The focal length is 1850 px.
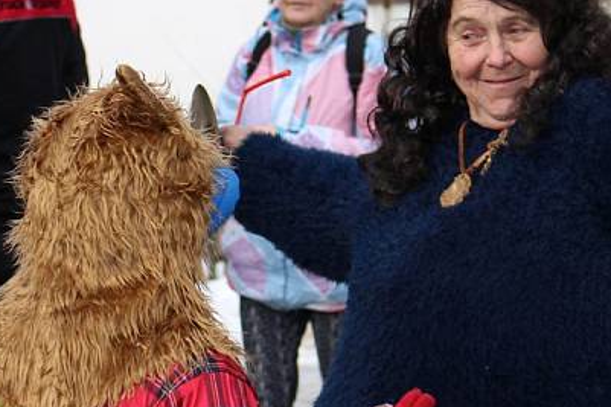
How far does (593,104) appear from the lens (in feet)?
9.43

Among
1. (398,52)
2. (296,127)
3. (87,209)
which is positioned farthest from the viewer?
(296,127)

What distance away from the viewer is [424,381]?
9.53 feet

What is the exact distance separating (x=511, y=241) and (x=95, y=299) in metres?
0.65

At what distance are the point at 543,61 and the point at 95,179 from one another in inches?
30.4

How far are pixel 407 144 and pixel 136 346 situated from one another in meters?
0.65

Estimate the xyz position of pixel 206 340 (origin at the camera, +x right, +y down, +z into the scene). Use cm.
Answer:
(-15, 20, 273)

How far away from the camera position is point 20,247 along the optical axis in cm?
279

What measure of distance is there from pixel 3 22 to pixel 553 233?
2551 mm

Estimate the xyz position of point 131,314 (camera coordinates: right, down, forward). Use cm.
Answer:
(-25, 16, 268)

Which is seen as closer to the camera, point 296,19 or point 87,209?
point 87,209

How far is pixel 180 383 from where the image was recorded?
105 inches

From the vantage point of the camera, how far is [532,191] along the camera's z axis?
2.88 m

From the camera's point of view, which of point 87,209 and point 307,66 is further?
point 307,66

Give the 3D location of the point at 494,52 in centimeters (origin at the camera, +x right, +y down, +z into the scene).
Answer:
(30, -24, 295)

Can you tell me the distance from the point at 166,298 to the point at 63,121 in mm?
309

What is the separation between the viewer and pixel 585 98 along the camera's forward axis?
288 cm

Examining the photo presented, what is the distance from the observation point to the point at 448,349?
9.47 feet

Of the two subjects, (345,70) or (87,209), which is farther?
(345,70)

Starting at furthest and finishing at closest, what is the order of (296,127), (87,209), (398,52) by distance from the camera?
(296,127) > (398,52) > (87,209)

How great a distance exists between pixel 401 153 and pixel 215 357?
1.82 feet

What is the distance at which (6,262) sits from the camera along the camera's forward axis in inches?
201

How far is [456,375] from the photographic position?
9.43ft
